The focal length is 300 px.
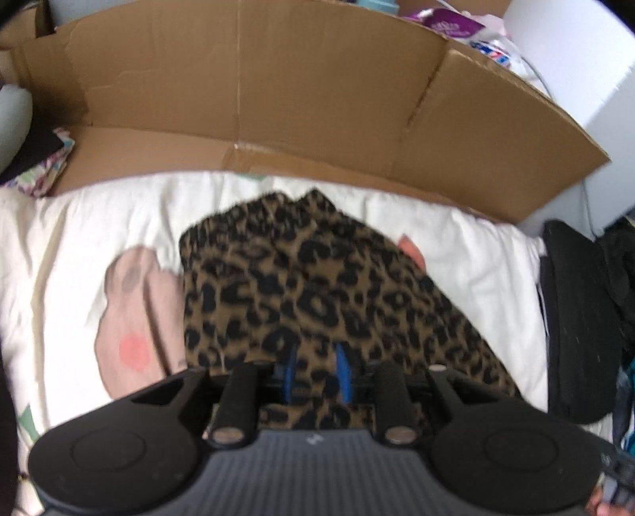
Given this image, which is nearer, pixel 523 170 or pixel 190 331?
pixel 190 331

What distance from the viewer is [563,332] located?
250 mm

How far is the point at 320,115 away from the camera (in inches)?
11.39

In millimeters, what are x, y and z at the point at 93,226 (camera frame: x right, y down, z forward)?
(-244, -66, 254)

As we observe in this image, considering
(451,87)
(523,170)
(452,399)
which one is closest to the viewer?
(452,399)

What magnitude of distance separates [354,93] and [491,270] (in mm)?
256

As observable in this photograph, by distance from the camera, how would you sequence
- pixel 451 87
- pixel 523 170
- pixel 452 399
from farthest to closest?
pixel 523 170 → pixel 451 87 → pixel 452 399

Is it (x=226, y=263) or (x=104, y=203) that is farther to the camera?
(x=104, y=203)

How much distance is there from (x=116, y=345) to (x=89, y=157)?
312 mm

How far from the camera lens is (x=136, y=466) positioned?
0.140 ft

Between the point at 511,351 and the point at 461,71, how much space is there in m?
0.27

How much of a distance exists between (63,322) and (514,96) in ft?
1.59

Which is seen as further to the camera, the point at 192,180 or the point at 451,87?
the point at 192,180

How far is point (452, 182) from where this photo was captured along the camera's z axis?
327 mm

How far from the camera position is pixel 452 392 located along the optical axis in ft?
0.25

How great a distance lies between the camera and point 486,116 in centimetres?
21.5

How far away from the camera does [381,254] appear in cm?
26.2

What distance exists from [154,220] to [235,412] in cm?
26.8

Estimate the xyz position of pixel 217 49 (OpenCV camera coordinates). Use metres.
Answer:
(-0.103, -0.256, 0.227)

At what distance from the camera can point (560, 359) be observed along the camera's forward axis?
24.1cm

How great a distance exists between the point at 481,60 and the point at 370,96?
0.13 metres

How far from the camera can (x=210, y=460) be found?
0.161ft

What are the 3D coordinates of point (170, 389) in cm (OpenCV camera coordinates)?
(-4.5, 3.2, 8.0)
